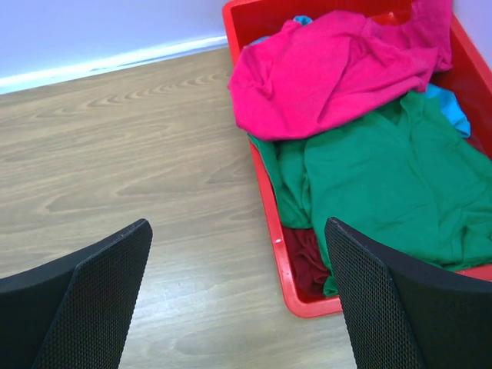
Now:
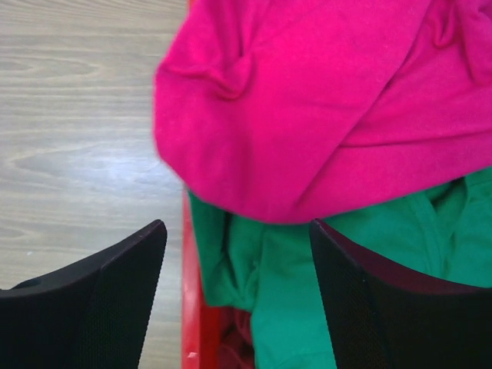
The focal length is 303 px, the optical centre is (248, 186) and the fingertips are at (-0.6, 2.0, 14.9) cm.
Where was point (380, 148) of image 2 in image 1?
[350, 95]
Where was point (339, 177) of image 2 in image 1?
[334, 110]
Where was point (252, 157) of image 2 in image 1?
[286, 117]
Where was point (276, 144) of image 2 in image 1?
[296, 107]
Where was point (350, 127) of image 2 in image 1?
[331, 90]
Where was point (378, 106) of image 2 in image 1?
[342, 81]
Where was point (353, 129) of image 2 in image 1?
[333, 91]
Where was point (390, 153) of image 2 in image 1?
[355, 95]
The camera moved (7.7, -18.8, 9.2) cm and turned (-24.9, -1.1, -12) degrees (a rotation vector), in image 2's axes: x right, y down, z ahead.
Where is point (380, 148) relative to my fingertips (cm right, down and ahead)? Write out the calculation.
In image 1: (350, 95)
Lens distortion: small
With the camera's turn undone = (350, 95) rotated by (24.9, 1.1, 12) degrees = (421, -49)
Parallax in y = -49 - 148 = -197 px
Pixels from centre = -49 - 186 = -235 px
Depth = (focal length * move down - pixels from centre * move ahead) / parallax = (303 * (-18.8) - (-235) * 9.2) / (-197) = (-5696.4 - (-2162)) / (-197) = -3534.4 / (-197) = 17.9 cm
Right of the camera ~ 8.0 cm
Down from the camera ~ -2.2 cm
Offset = (right, down, depth) - fingertips = (8.0, -2.2, 17.9) - (-0.6, 2.0, 14.9) = (8.6, -4.2, 3.0) cm
Between the fingers? no
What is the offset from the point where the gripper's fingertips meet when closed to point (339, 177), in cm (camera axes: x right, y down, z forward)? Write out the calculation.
In image 1: (334, 110)
Lens distortion: small
With the camera's turn undone = (334, 110) rotated by (24.9, 1.1, 12) degrees = (394, -31)
Parallax in y = -31 - 177 = -208 px
Pixels from centre = -31 - 186 = -217 px
Depth = (focal length * move down - pixels from centre * move ahead) / parallax = (303 * (-18.8) - (-217) * 9.2) / (-208) = (-5696.4 - (-1996.4)) / (-208) = -3700 / (-208) = 17.8 cm
Right of the camera = (x - centre x) * depth / focal length = (339 - 248) * 17.8 / 303 = 5.3 cm
Down from the camera = (y - centre y) * depth / focal length = (177 - 186) * 17.8 / 303 = -0.5 cm
Offset = (right, down, depth) - fingertips = (5.3, -0.5, 17.8) - (-0.6, 2.0, 14.9) = (5.9, -2.5, 2.9) cm
Between the fingers? no
